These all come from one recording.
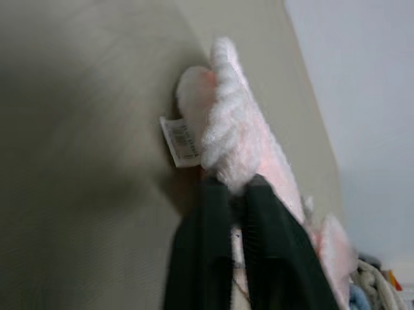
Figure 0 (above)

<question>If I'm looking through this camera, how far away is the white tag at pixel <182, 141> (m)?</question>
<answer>Approx. 0.118 m</answer>
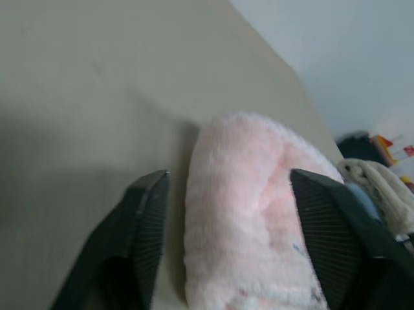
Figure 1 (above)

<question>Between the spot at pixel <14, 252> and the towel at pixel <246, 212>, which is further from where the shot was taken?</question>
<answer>The towel at pixel <246, 212></answer>
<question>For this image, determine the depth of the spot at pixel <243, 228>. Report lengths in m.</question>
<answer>Approx. 0.137 m</answer>
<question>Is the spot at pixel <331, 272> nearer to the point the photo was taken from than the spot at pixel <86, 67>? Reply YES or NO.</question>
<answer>YES</answer>
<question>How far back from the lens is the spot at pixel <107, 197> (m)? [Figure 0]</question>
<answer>Approx. 0.089 m</answer>
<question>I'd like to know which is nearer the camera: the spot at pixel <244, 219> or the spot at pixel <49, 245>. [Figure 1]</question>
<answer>The spot at pixel <49, 245></answer>
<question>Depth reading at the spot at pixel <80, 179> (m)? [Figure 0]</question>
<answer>Approx. 0.082 m</answer>
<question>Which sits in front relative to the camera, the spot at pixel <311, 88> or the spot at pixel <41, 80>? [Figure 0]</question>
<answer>The spot at pixel <41, 80></answer>
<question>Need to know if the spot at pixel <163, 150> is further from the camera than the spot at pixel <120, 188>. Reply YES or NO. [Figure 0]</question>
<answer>YES</answer>
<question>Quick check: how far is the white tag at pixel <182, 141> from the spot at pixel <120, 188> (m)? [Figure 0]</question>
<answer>Approx. 0.037 m</answer>
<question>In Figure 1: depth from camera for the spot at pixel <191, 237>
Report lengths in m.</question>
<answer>Approx. 0.134 m</answer>
